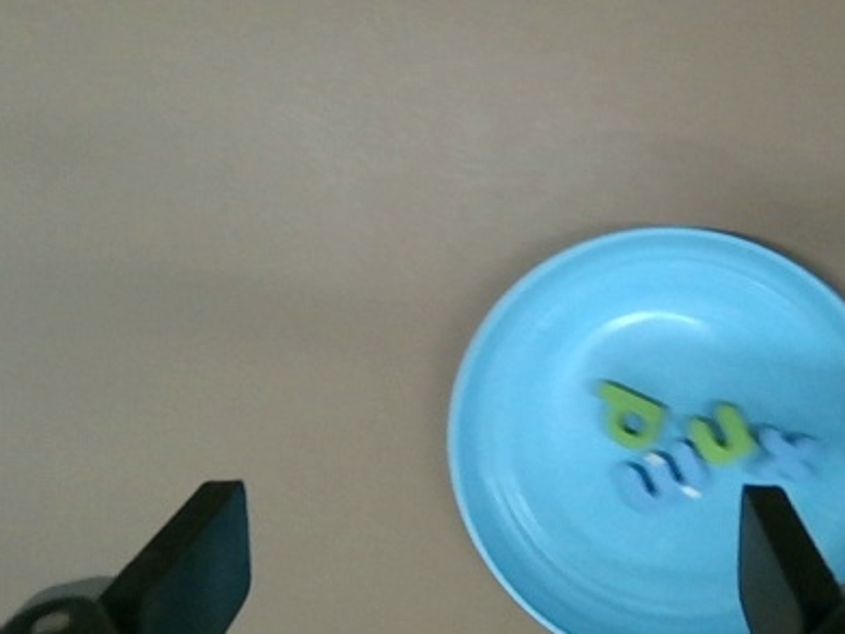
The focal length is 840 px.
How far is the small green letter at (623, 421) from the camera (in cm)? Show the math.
Real span: about 2.4 cm
Edge pixels: (615, 439), (638, 393)
Span in pixels = sqrt((638 - 615)^2 + (439 - 393)^2) = 51 px
Distance from the camera = focal length * real span / span in pixels = 840 * 2.4 / 51 = 39.5 cm
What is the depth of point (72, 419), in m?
0.450
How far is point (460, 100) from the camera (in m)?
0.402
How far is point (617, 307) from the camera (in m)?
0.385
